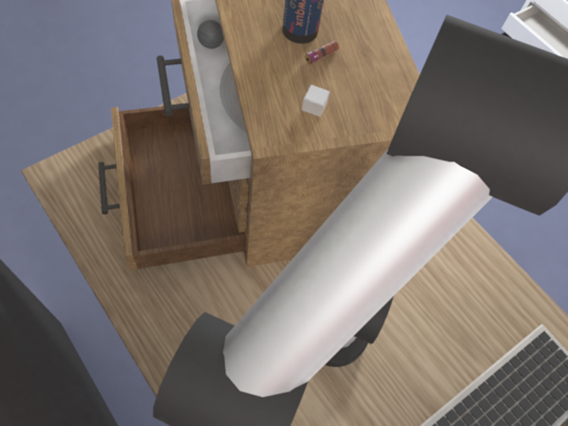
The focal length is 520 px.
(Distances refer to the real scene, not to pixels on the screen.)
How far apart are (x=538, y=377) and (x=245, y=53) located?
2.307 feet

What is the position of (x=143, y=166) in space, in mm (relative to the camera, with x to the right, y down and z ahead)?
(-269, -89, 1001)

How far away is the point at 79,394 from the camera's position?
113.4 cm

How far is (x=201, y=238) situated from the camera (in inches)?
36.99

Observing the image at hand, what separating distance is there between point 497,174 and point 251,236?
58.2 cm

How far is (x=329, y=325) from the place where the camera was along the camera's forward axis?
32.6 centimetres

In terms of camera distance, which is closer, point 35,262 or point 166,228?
point 166,228

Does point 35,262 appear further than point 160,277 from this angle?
Yes

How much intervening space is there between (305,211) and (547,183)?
54.1 centimetres

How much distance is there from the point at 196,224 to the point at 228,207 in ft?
0.220

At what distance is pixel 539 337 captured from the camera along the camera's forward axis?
2.985 ft

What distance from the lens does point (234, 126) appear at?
76.2 centimetres

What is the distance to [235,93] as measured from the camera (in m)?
0.776

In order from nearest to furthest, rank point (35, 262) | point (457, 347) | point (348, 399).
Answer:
point (348, 399) < point (457, 347) < point (35, 262)

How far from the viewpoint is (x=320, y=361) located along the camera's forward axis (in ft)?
1.138

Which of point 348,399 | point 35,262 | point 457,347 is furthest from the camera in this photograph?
point 35,262

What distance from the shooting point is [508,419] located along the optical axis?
0.836 meters

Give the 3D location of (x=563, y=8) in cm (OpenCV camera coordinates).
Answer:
(105.9, -77.4, 198.8)

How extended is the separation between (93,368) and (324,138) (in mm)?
1209

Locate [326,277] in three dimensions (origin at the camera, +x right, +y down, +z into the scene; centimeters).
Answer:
(2.6, 3.9, 31.9)

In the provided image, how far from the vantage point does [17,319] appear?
951 mm

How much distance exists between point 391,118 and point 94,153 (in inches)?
24.08

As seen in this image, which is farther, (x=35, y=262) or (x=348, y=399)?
(x=35, y=262)
